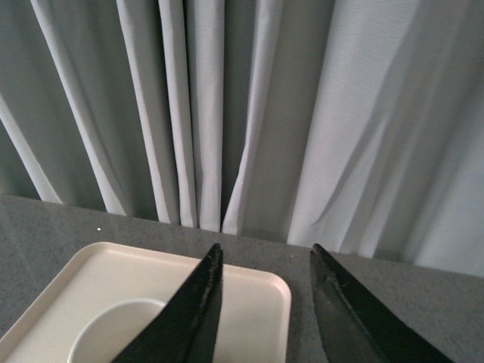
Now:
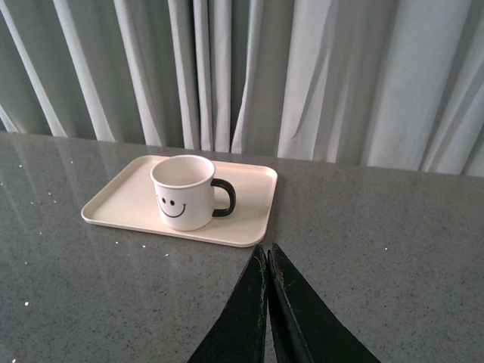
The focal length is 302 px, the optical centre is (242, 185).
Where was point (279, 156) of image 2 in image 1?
[290, 242]
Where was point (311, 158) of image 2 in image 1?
[337, 249]
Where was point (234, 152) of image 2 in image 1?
[226, 232]
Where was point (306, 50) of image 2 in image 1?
[347, 112]
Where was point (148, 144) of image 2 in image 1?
[109, 211]
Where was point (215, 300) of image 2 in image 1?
out of view
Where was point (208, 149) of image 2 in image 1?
[190, 225]
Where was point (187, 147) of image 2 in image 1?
[161, 220]
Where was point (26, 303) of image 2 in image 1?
out of view
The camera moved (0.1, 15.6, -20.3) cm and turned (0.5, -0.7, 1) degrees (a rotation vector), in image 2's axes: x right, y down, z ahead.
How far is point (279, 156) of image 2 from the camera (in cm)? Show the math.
In image 1: (290, 242)
Lens distortion: small
Without the rotation = (290, 242) rotated by (-0.5, 0.7, -1) degrees = (295, 244)
Parallax in y = 244 - 156 = 88 px
Pixels from centre = 244 - 185 = 59 px
Depth = (focal length * move down - pixels from centre * move ahead) / parallax = (302 * 15.6 - 59 * (-20.3)) / 88 = (4711.2 - (-1197.7)) / 88 = 5908.9 / 88 = 67.1 cm
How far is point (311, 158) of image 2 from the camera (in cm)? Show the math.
In image 1: (337, 249)
Lens distortion: small
Without the rotation = (337, 249) rotated by (-0.5, 0.7, -1) degrees = (342, 250)
Parallax in y = 250 - 158 = 92 px
Pixels from centre = 250 - 185 = 65 px
Depth = (focal length * move down - pixels from centre * move ahead) / parallax = (302 * 15.6 - 65 * (-20.3)) / 92 = (4711.2 - (-1319.5)) / 92 = 6030.7 / 92 = 65.6 cm
